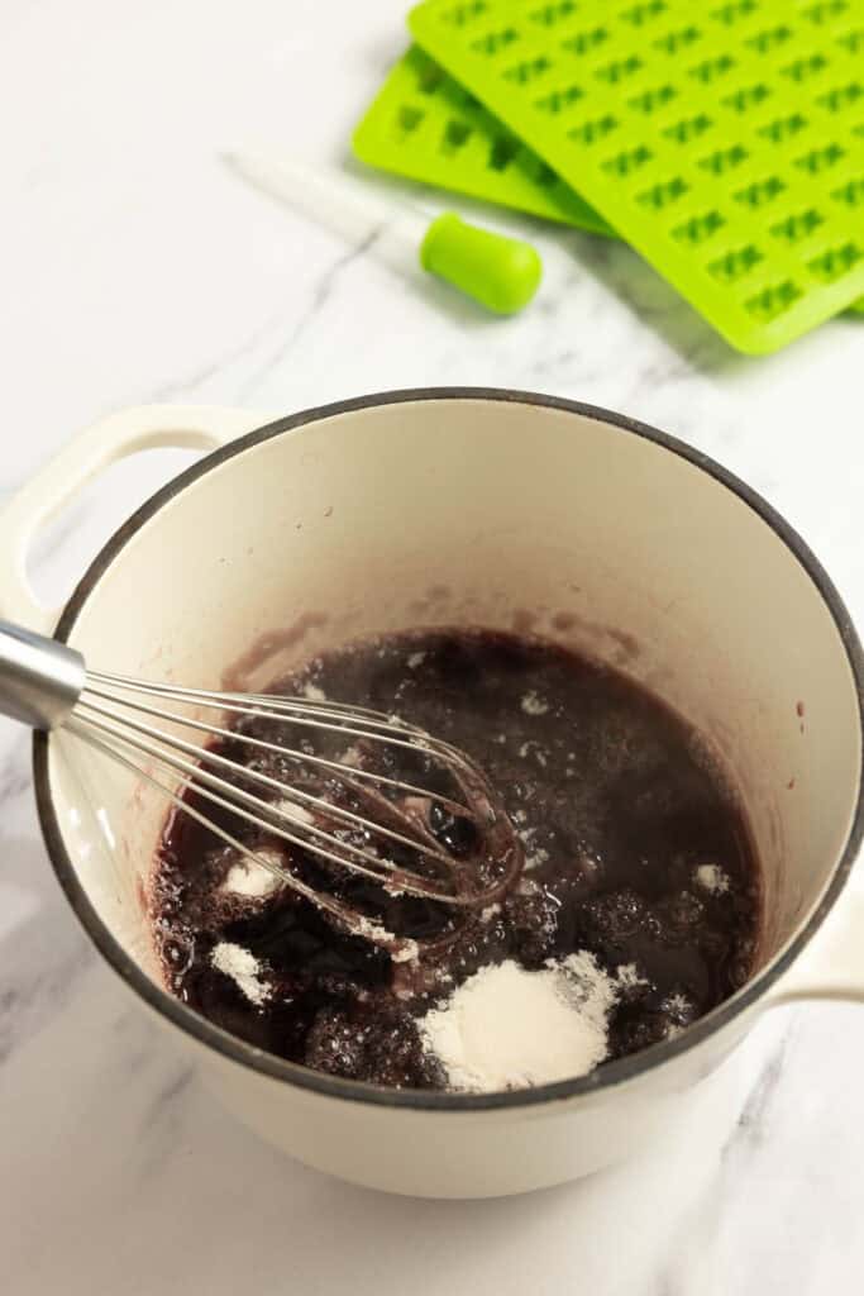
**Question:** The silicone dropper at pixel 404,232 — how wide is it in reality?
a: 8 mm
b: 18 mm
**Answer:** b

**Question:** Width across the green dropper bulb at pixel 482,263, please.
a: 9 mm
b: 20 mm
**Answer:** b

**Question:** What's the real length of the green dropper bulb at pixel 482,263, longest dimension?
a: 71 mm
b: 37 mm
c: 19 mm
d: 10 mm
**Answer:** b

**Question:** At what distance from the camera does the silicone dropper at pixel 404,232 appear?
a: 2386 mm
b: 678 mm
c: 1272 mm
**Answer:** b

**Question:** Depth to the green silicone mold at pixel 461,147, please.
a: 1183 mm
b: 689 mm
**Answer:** b

